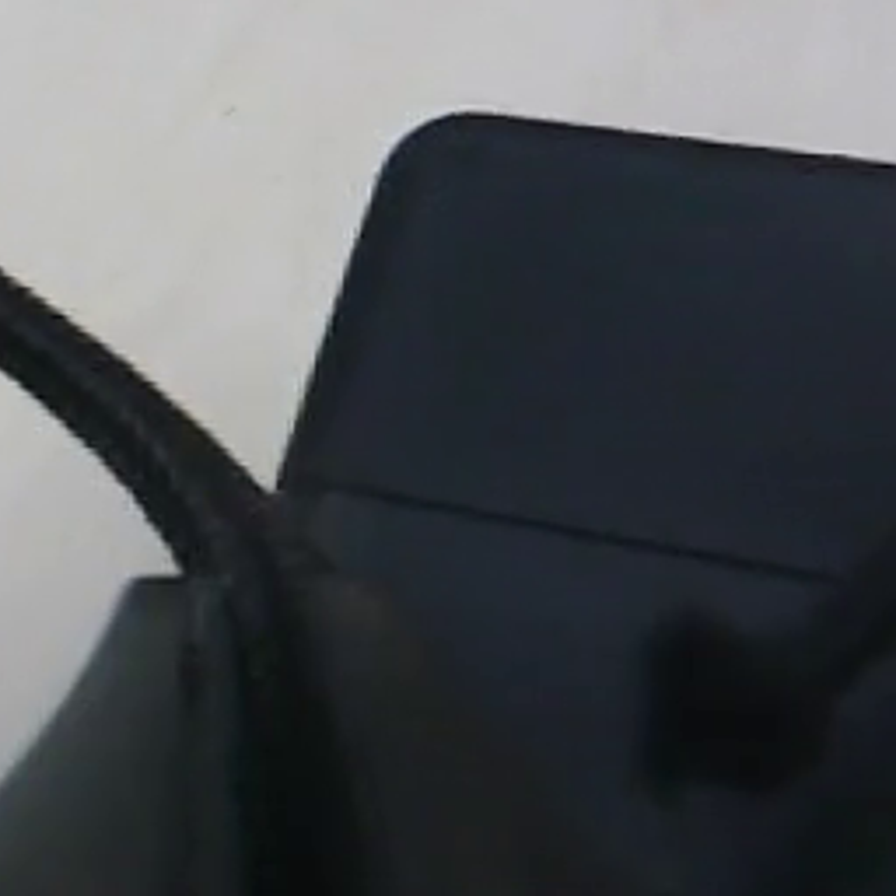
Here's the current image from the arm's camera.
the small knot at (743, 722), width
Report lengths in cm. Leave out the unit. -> 1.7
